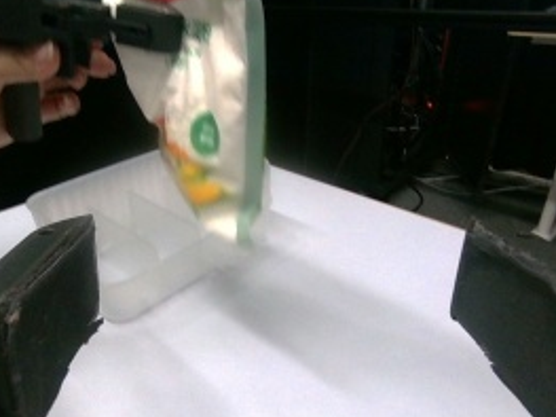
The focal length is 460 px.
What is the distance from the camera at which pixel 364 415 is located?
0.333m

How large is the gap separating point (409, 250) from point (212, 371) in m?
0.266

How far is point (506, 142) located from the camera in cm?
219.1

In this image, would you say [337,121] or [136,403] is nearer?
[136,403]

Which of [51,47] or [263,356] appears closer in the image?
[51,47]

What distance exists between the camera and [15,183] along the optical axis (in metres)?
1.215

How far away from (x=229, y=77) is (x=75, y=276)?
19.1 cm

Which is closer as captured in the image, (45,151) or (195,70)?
(195,70)

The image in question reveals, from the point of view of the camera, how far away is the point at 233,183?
0.271 metres

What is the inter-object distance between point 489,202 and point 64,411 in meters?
1.996

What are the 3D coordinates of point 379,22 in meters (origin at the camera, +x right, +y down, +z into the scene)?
(0.278, -0.519, 1.331)

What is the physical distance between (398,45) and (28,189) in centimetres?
134.1

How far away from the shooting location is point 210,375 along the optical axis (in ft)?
1.184

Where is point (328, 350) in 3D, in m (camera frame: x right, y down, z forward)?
(0.042, 0.119, 0.390)

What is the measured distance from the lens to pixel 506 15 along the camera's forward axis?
1102mm

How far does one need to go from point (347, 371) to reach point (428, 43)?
6.374 ft

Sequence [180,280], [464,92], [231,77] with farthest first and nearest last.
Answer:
[464,92]
[180,280]
[231,77]

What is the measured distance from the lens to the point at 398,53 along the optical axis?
5.694ft

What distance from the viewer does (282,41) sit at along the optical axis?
62.47 inches

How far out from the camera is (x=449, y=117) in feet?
7.348

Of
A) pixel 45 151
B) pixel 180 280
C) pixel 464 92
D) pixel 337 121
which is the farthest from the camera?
pixel 464 92

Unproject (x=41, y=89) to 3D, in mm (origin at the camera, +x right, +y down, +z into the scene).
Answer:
(-171, -86, 317)

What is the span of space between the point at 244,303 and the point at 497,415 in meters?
0.221
